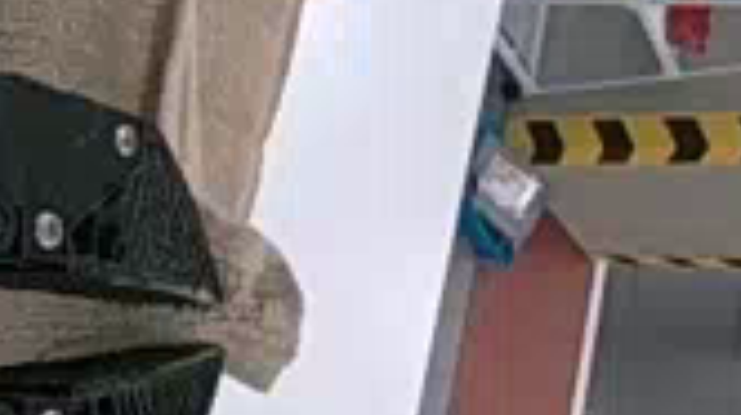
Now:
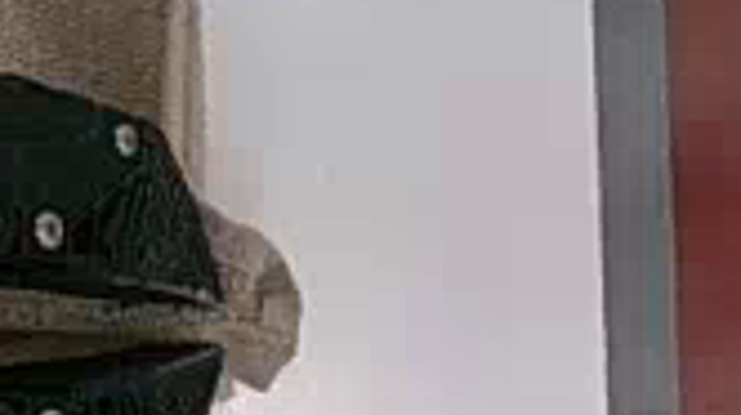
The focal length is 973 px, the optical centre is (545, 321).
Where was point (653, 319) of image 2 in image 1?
out of view
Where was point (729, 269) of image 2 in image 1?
out of view
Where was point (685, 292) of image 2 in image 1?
out of view
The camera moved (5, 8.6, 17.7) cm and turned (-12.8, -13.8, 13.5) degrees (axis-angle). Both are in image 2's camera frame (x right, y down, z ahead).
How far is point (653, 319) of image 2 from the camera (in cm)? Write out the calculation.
In image 1: out of view, so can't triangulate
Depth by eye ≈ 207.4 cm
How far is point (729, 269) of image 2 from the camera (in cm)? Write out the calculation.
In image 1: out of view, so can't triangulate
Depth by eye ≈ 239.4 cm
